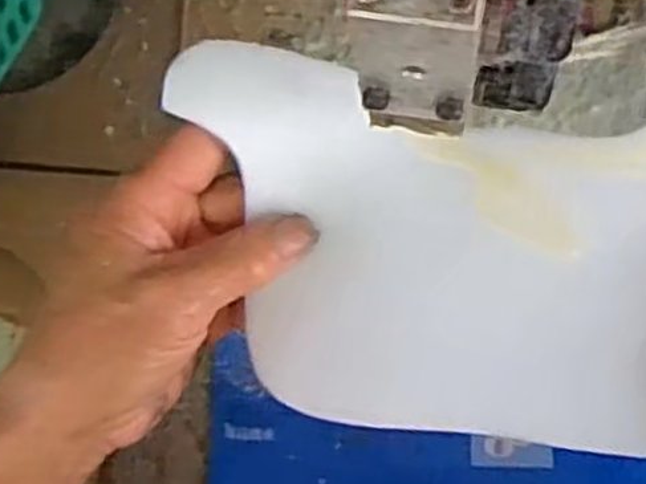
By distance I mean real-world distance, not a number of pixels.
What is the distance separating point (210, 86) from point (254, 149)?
0.028 m

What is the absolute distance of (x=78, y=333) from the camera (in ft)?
0.996

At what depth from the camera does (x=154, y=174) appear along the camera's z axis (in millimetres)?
329

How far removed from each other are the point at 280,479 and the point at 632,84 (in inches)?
12.75

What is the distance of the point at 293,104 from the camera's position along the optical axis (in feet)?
1.086

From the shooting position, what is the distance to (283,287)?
0.342 meters

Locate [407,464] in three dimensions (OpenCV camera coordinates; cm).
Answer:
(4.9, 12.7, 50.0)

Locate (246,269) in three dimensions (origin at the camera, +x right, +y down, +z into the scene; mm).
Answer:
(-27, 10, 324)

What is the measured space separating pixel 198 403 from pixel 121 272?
235mm

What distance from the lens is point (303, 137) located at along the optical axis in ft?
1.097

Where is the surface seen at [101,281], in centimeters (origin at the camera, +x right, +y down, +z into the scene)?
(-7.4, 1.4, 30.8)

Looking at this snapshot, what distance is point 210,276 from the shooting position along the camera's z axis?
316 mm

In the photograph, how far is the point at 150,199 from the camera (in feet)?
1.070

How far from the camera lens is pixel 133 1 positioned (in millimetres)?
593

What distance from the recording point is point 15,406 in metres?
0.309
